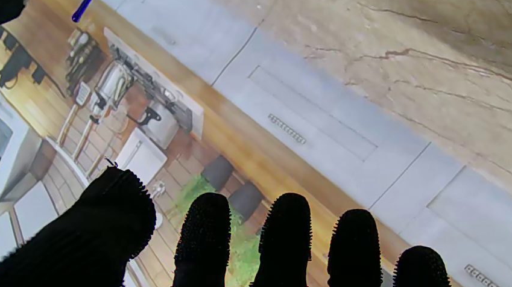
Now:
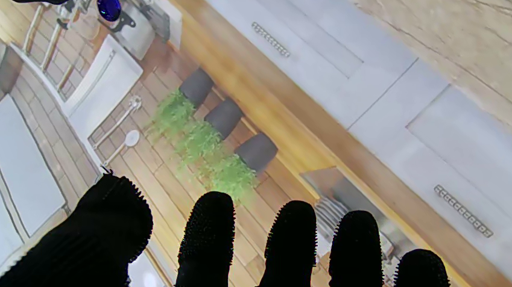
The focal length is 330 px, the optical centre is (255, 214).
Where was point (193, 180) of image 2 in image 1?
hidden
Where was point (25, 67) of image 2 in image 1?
[57, 157]
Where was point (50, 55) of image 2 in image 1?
[81, 146]
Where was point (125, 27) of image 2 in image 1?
[151, 121]
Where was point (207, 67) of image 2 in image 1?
[228, 154]
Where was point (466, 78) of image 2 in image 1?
[484, 163]
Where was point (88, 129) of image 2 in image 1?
hidden
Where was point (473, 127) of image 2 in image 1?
[496, 206]
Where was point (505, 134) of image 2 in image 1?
out of view
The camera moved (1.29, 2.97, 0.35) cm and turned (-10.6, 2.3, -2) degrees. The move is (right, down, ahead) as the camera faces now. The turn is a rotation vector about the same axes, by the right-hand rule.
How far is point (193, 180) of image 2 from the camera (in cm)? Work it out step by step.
In image 1: hidden, so can't triangulate
Depth by eye ≈ 51.0 cm
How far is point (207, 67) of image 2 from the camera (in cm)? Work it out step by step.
In image 1: (228, 154)
Lens distortion: small
Without the rotation = (228, 154) rotated by (10.6, -2.3, 2) degrees = (216, 86)
Shift in y = 86 - 67 = 19 px
Pixels from centre = 86 - 214 = -128 px
Depth = (focal length × move down - pixels from centre × move ahead) / shift = (330 × 2.97 - (-128) × 0.35) / 19 = (980.1 - (-44.8)) / 19 = 1024.9 / 19 = 53.9 cm
